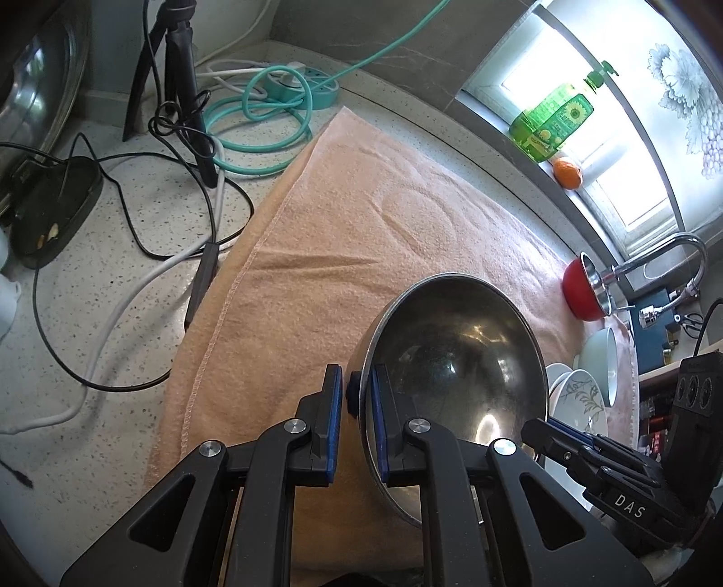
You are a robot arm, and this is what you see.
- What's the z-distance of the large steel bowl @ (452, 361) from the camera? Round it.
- I'd estimate 18 cm.
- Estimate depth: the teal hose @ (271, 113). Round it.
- I'd say 29 cm.
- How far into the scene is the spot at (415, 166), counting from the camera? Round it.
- 30 cm.
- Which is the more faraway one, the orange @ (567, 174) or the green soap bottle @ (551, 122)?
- The orange, it's more distant.
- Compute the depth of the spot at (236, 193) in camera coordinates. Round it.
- It's about 23 cm away.
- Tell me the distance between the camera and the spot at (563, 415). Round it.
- It's 22 cm away.
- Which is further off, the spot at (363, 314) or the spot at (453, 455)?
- I think the spot at (363, 314).
